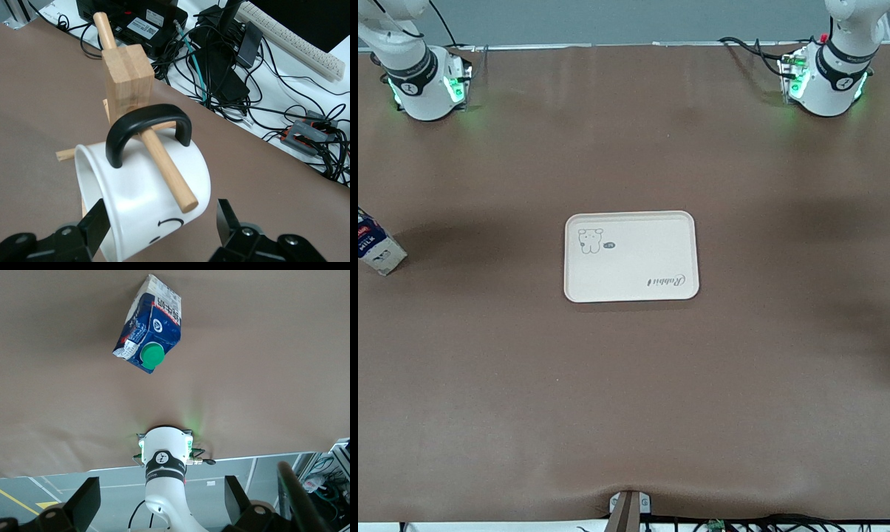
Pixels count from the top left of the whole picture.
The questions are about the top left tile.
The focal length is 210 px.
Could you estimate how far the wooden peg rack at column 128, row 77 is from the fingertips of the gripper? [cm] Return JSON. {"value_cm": 10.5}
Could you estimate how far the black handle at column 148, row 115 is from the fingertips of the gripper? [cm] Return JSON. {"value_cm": 8.2}
